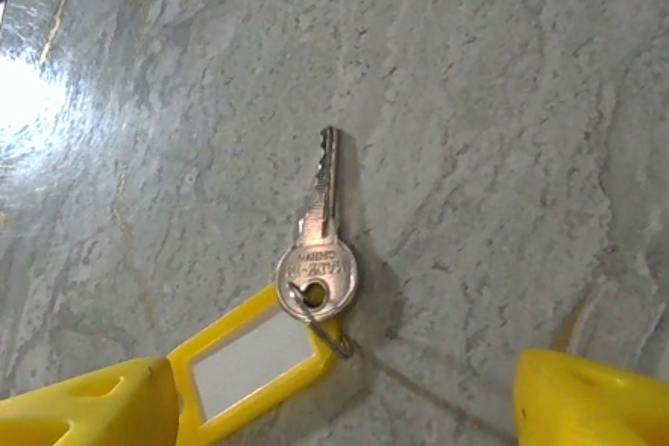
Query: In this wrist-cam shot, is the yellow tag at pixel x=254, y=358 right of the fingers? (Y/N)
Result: N
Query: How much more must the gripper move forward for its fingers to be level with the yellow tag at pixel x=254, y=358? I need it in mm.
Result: 24 mm
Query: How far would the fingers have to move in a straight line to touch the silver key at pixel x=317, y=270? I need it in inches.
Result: 1.3 in
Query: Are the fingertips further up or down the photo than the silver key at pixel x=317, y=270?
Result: down
